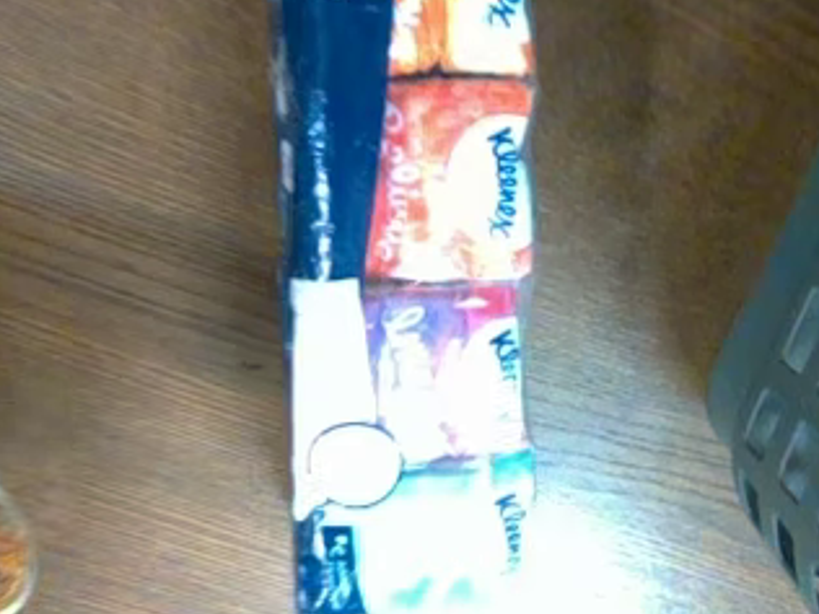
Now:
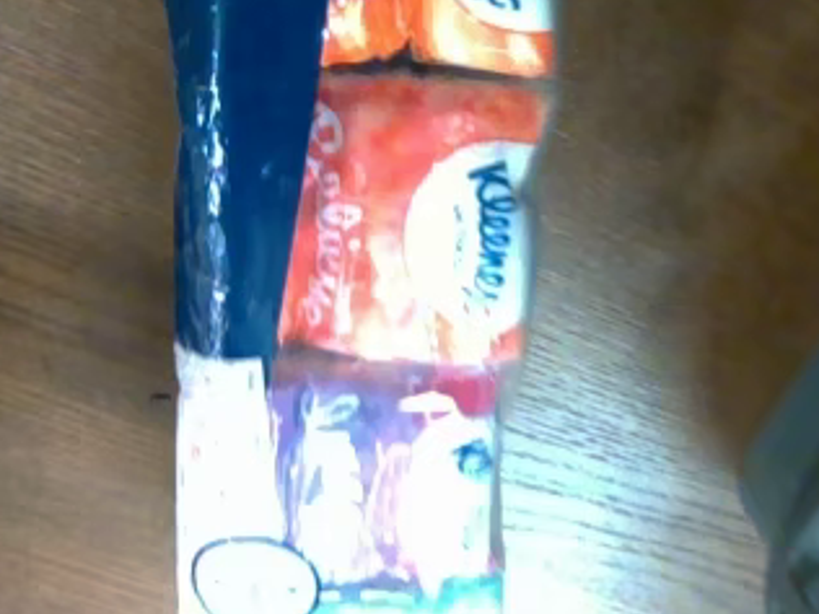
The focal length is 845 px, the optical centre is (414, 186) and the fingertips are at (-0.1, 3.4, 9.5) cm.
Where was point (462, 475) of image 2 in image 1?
[499, 360]
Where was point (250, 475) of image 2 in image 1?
[351, 371]
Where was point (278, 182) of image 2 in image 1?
[366, 149]
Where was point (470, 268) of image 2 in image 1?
[493, 203]
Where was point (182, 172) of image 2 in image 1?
[298, 148]
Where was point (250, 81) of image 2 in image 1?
[344, 83]
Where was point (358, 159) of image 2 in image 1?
[414, 135]
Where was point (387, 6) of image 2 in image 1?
[426, 34]
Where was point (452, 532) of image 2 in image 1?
[496, 408]
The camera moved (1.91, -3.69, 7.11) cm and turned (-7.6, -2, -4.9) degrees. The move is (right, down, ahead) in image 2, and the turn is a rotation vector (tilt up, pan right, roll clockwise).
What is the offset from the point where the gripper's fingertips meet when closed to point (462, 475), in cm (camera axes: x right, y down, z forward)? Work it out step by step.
In image 1: (499, 360)
Lens distortion: small
With the camera's turn undone = (499, 360) rotated by (7.6, 2, 4.9) degrees = (517, 254)
Disparity in y = 254 - 475 = -221 px
Pixels from centre = 254 - 186 = 68 px
Depth = (focal length * move down - pixels from centre * move ahead) / disparity = (845 * (-3.69) - 68 * 7.11) / (-221) = (-3118.05 - 483.48) / (-221) = -3601.53 / (-221) = 16.3 cm
Right of the camera = (x - centre x) * depth / focal length = (462 - 414) * 16.3 / 845 = 0.9 cm
Down from the camera = (y - centre y) * depth / focal length = (475 - 186) * 16.3 / 845 = 5.6 cm
Offset = (right, down, depth) - fingertips = (0.9, 5.6, 16.3) - (-0.1, 3.4, 9.5) = (1.0, 2.2, 6.8) cm
Between the fingers? no
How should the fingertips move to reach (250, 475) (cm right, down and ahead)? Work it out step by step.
In image 1: (351, 371)
Lens distortion: small
With the camera's turn undone = (351, 371) rotated by (7.6, 2, 4.9) degrees = (371, 251)
Disparity in y = 251 - 475 = -224 px
Pixels from centre = 251 - 186 = 65 px
Depth = (focal length * move down - pixels from centre * move ahead) / disparity = (845 * (-3.69) - 65 * 7.11) / (-224) = (-3118.05 - 462.15) / (-224) = -3580.2 / (-224) = 16.0 cm
Right of the camera = (x - centre x) * depth / focal length = (250 - 414) * 16.0 / 845 = -3.1 cm
Down from the camera = (y - centre y) * depth / focal length = (475 - 186) * 16.0 / 845 = 5.5 cm
Offset = (right, down, depth) - fingertips = (-3.1, 5.5, 16.0) - (-0.1, 3.4, 9.5) = (-3.0, 2.1, 6.5) cm
Between the fingers? no
